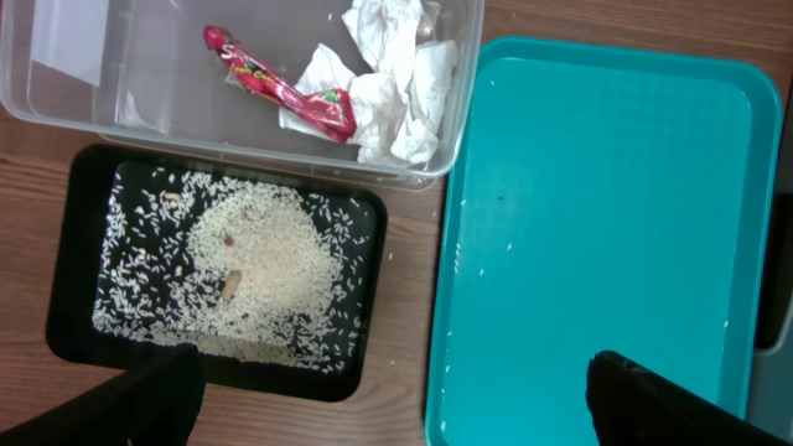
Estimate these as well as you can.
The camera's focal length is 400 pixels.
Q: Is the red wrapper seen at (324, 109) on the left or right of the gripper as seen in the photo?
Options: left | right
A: left
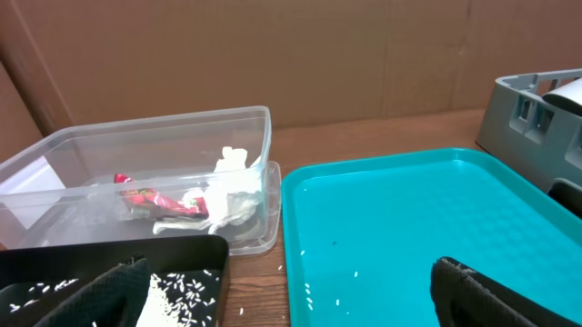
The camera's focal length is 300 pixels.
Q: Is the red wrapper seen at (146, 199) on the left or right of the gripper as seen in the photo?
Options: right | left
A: left
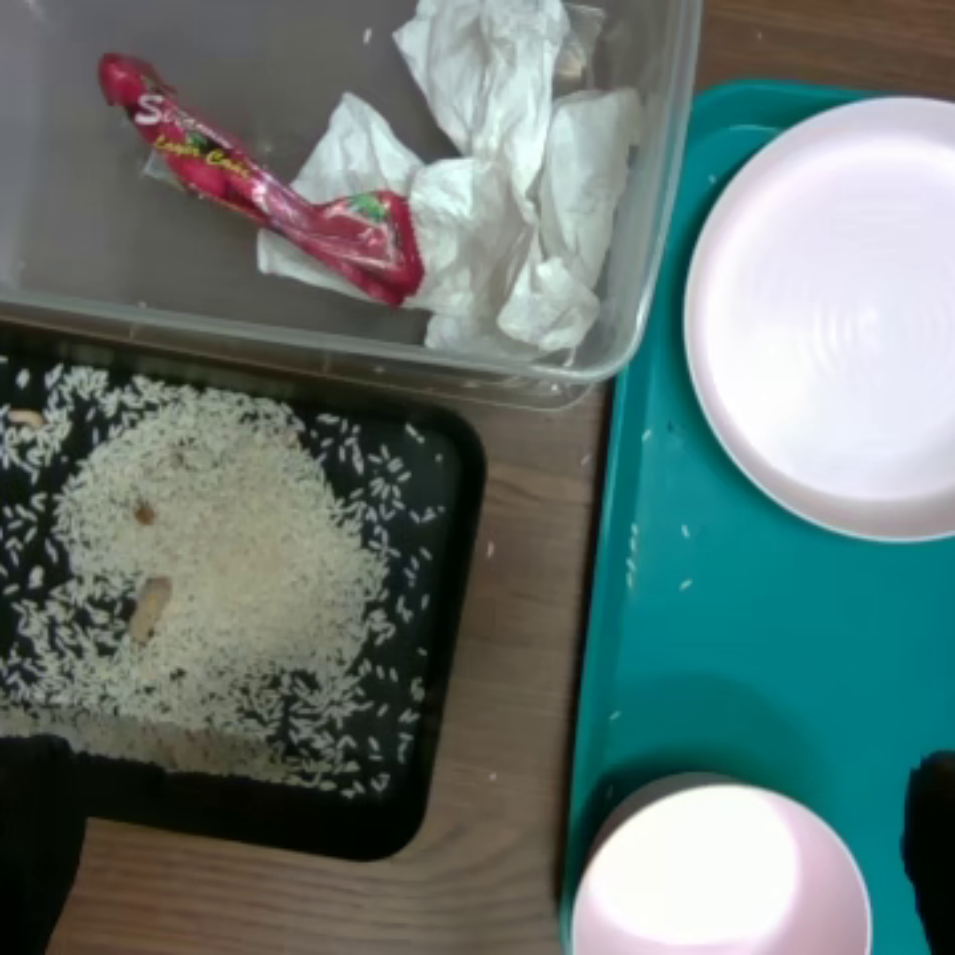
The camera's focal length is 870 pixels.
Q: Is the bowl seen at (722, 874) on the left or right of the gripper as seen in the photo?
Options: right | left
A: right
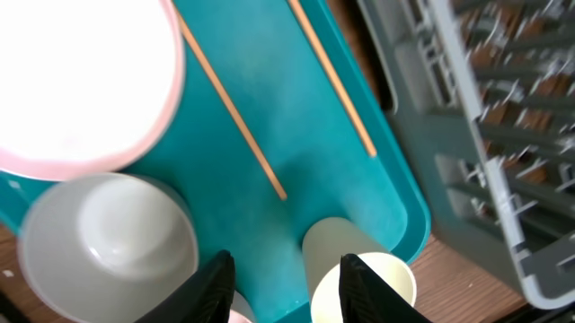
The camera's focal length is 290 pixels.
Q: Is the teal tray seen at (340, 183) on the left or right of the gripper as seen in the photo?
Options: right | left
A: right
